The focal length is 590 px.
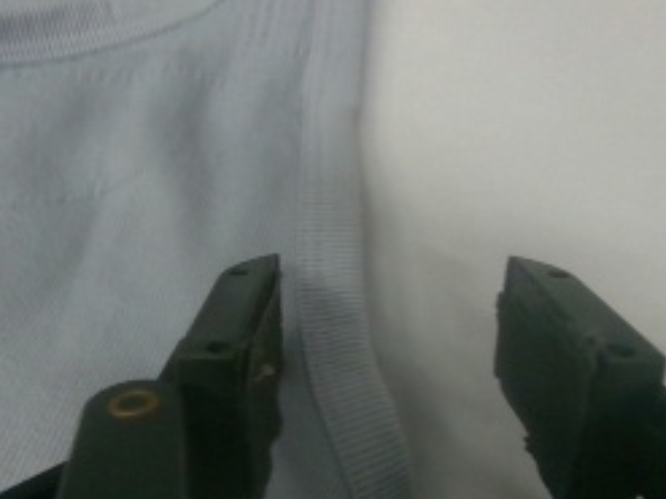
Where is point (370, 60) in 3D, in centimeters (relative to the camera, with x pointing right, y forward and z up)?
(1.0, 16.3, 5.2)

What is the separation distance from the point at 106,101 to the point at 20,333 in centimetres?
6.5

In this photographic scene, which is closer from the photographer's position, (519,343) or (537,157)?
(519,343)

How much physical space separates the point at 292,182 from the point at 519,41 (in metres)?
0.084

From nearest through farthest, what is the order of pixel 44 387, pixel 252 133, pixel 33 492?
pixel 33 492 → pixel 44 387 → pixel 252 133

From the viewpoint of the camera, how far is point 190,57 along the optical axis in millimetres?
154

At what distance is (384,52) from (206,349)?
0.118 metres

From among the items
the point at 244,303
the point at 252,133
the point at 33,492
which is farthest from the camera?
the point at 252,133

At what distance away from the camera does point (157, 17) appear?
0.525 feet

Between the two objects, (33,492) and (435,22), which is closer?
(33,492)

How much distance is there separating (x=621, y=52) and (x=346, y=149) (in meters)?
0.090

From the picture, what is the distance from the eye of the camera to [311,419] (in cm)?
9.8

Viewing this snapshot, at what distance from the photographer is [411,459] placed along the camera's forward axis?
0.111m

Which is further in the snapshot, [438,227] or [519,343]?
[438,227]

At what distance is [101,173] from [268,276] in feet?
0.223

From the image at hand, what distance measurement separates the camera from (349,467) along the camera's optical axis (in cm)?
9.1

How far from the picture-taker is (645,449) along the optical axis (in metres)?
0.070

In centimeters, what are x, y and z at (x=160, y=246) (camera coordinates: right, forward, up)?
(-3.7, 12.4, 0.0)

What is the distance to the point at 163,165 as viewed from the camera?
13.7 cm

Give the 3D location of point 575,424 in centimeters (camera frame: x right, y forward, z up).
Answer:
(3.0, 7.2, -2.2)

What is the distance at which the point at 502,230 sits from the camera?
5.52 inches

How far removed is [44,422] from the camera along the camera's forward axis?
108 mm
